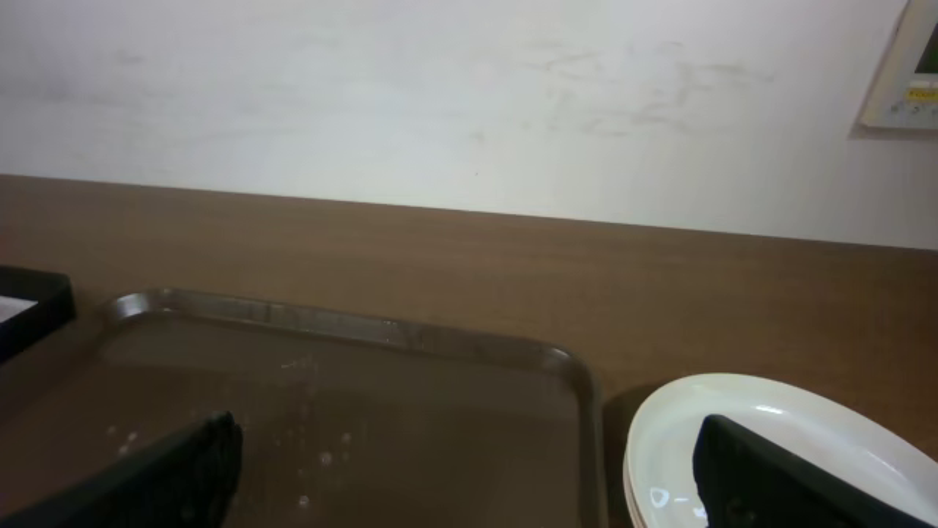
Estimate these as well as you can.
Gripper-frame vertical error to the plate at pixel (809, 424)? Down: 6.0in.
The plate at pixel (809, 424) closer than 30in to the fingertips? Yes.
